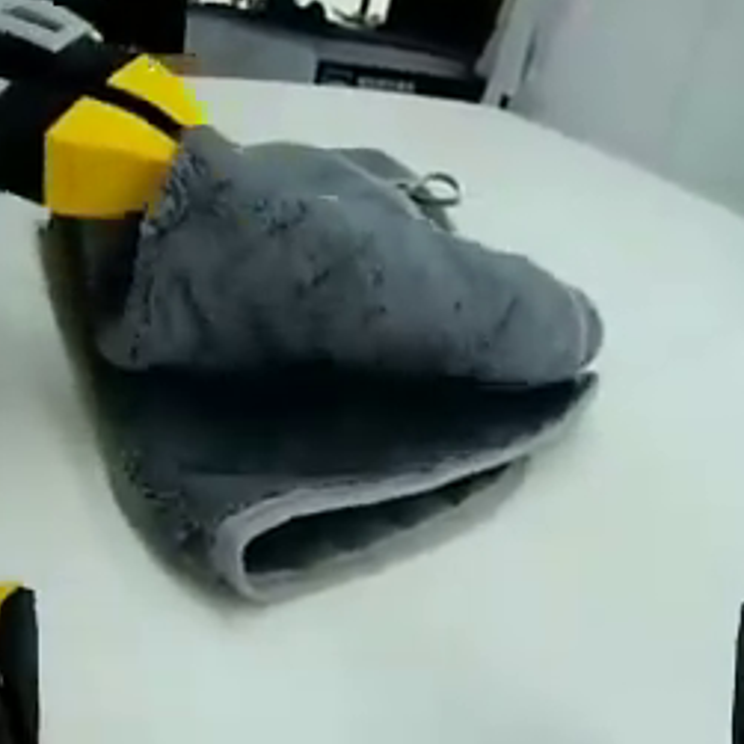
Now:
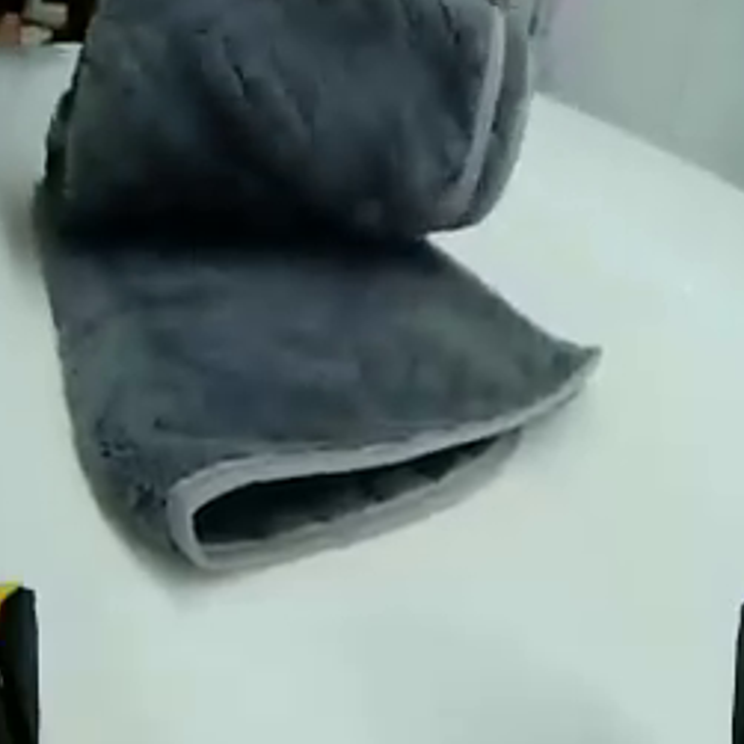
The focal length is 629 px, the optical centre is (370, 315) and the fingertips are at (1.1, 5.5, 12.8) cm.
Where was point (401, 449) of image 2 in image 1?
[424, 479]
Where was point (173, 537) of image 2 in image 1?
[221, 572]
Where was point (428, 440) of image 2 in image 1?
[448, 469]
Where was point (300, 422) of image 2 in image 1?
[331, 458]
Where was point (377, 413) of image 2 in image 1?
[400, 445]
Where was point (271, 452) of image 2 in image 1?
[306, 487]
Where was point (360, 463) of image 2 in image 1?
[387, 495]
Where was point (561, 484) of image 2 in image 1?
[572, 508]
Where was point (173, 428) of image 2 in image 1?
[213, 468]
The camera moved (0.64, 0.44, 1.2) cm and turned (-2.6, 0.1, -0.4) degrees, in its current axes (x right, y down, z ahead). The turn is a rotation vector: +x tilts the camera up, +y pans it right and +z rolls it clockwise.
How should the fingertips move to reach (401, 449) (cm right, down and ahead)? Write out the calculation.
Match in image 1: (424, 479)
Lens distortion: small
With the camera's turn undone = (424, 479) rotated by (2.6, -0.1, 0.4) degrees = (421, 449)
Disparity in x = 421 - 401 = 20 px
Pixels from centre = 421 - 370 = 51 px
Depth = (focal length * move right - pixels from centre * move ahead) / disparity = (629 * 0.64 - 51 * 1.2) / 20 = (402.56 - 61.2) / 20 = 341.36 / 20 = 17.1 cm
Right of the camera = (x - centre x) * depth / focal length = (401 - 370) * 17.1 / 629 = 0.8 cm
Down from the camera = (y - centre y) * depth / focal length = (449 - 315) * 17.1 / 629 = 3.6 cm
From the fingertips = (right, down, depth) - fingertips = (0.8, 3.6, 17.1) - (1.1, 5.5, 12.8) = (-0.3, -1.9, 4.3) cm
Between the fingers? no
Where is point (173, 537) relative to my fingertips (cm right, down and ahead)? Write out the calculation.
Match in image 1: (221, 572)
Lens distortion: too large to triangulate
Depth by eye ≈ 13.3 cm
Right of the camera ≈ -4.5 cm
Down from the camera ≈ 5.1 cm
From the fingertips = (right, down, depth) - fingertips = (-4.5, 5.1, 13.3) - (1.1, 5.5, 12.8) = (-5.6, -0.4, 0.5) cm
Between the fingers? no
